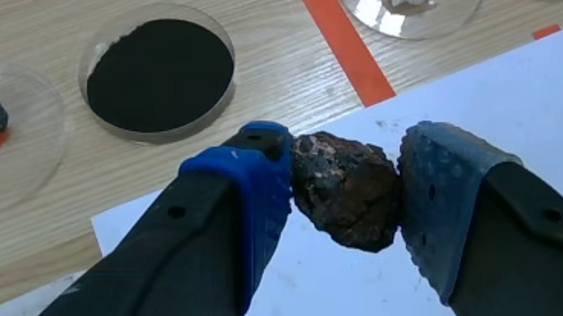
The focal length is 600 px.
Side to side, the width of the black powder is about 7.8 centimetres.
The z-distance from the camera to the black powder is 34.0 centimetres.
